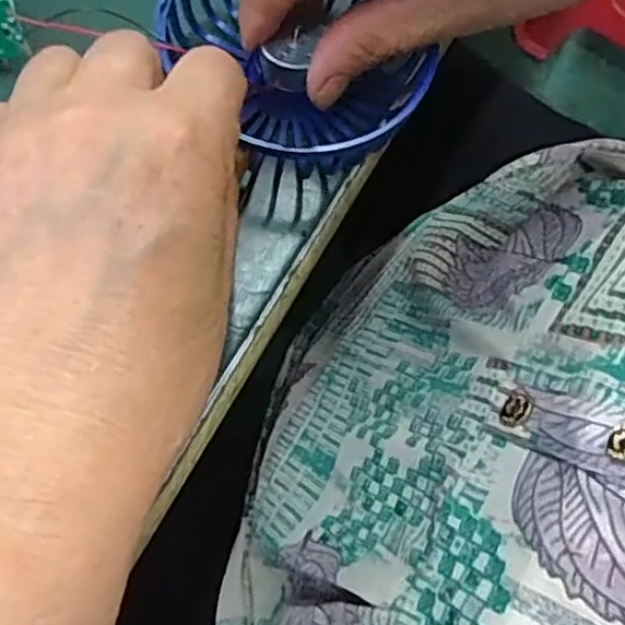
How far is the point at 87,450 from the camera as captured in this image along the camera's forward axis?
0.147m

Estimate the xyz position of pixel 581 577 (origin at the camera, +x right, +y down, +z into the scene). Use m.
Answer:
(0.075, 0.073, 0.216)

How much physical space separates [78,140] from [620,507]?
0.606 feet

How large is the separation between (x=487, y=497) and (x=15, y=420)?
0.169 m

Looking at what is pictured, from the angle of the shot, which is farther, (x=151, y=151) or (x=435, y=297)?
(x=435, y=297)

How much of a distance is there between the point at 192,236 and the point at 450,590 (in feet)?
0.505

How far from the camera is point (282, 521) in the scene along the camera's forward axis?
0.356m

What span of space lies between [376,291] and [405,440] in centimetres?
12.7

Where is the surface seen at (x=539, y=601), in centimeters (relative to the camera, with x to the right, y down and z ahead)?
(6.4, 8.1, 21.9)

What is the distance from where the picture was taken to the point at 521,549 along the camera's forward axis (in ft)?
0.767

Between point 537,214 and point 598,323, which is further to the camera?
point 537,214

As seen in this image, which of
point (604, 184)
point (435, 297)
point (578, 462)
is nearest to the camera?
point (578, 462)

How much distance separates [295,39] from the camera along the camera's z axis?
0.221 metres

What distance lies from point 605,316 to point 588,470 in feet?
0.188

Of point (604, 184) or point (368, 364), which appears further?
point (368, 364)

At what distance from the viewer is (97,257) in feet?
0.488

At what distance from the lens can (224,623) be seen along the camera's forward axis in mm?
396

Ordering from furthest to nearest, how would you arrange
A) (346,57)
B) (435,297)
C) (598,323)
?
(435,297) → (598,323) → (346,57)

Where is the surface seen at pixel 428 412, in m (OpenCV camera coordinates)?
(0.047, 0.040, 0.304)

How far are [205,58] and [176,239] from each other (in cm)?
6.0

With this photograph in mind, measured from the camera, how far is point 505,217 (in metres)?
0.398

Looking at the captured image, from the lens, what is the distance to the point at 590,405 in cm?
24.6

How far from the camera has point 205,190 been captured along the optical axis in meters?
0.159
